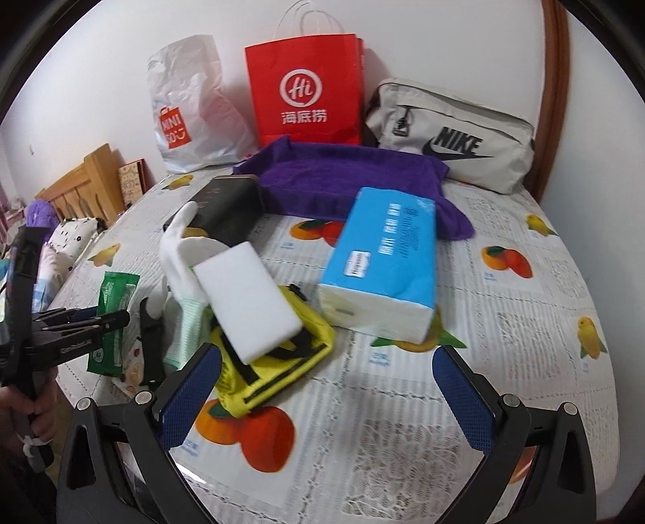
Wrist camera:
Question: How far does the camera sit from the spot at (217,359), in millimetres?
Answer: About 99 millimetres

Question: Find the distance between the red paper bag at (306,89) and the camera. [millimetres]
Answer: About 390 millimetres

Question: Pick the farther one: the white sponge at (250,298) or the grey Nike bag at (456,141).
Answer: The grey Nike bag

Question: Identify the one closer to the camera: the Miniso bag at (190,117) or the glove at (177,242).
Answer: The glove

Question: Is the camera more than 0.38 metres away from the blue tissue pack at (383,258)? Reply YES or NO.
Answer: NO

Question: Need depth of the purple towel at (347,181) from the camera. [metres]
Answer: About 0.393 metres

